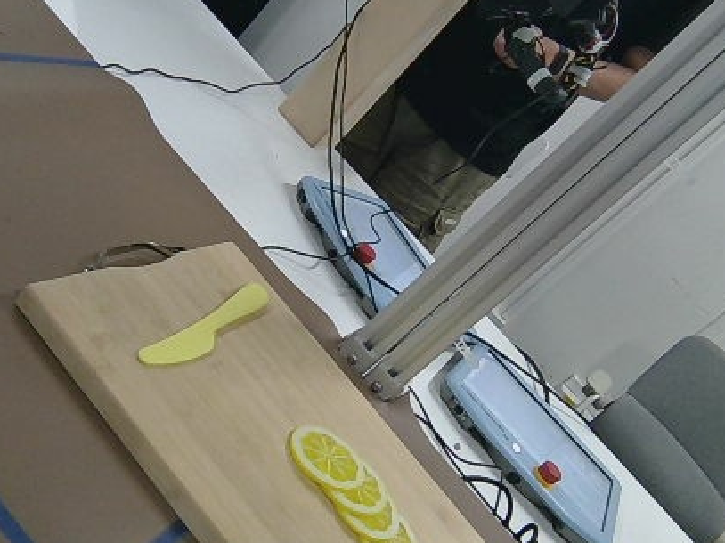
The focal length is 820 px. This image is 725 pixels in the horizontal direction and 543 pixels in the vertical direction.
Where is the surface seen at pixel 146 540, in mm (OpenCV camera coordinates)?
(-117, 147, 447)

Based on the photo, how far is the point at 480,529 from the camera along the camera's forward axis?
0.70m

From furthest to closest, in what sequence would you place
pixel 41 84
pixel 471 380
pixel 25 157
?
pixel 471 380 → pixel 41 84 → pixel 25 157

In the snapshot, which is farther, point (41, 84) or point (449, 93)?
point (449, 93)

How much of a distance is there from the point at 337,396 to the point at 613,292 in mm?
2054

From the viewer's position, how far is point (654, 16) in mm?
1598

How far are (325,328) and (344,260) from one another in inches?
14.24

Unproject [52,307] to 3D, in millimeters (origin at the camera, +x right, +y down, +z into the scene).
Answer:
(-186, 21, 494)

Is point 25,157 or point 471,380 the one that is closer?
point 25,157

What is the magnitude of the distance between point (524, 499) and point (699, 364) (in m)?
1.27

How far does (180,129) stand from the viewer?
42.68 inches

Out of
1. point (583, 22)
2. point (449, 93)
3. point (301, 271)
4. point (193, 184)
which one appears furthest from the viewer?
point (449, 93)

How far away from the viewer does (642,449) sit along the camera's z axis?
208.5cm

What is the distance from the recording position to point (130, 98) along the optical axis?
785mm

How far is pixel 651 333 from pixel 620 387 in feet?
0.65

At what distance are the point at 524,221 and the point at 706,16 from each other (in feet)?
0.64

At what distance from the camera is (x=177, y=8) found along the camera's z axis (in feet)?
4.59

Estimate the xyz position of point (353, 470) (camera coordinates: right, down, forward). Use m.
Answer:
(-0.006, 0.140, 0.578)

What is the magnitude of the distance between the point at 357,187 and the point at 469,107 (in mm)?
350

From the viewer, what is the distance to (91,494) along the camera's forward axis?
17.39 inches

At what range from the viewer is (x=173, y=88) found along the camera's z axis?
1.16 m

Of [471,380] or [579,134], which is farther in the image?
[471,380]

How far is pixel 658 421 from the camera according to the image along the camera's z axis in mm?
2169
